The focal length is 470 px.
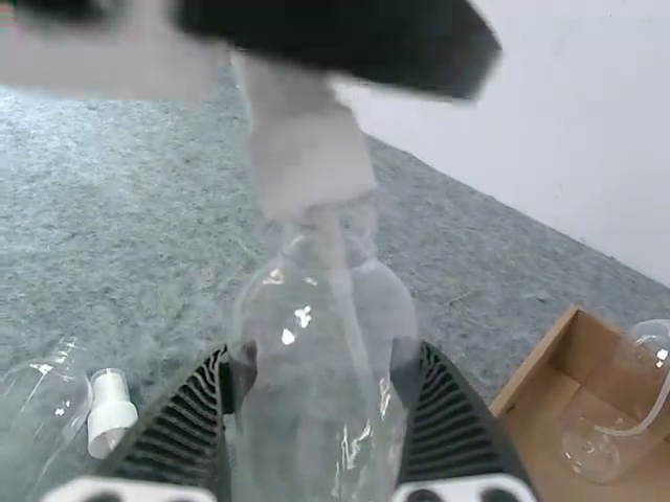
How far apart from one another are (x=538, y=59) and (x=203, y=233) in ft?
1.032

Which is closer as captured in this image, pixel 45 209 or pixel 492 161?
pixel 45 209

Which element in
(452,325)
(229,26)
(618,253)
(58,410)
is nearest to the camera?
(229,26)

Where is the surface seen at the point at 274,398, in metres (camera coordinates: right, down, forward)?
(-0.017, 0.035, 0.111)

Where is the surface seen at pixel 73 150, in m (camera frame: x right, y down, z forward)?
(-0.227, -0.085, 0.396)

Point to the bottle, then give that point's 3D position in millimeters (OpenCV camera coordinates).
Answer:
(319, 325), at (-6, 17, 111)

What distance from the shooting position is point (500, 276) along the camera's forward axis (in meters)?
0.379

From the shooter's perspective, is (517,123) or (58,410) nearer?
(58,410)

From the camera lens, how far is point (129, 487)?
0.253ft

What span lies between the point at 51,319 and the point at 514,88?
403mm

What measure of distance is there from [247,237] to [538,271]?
0.239 meters

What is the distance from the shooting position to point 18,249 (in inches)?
11.96

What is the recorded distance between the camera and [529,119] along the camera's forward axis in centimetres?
43.2

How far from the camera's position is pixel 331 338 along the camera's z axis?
11.2 centimetres

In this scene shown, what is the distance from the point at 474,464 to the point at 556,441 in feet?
0.745

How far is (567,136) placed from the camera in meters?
0.417

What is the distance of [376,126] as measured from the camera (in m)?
0.544

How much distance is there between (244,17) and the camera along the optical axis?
0.074 m
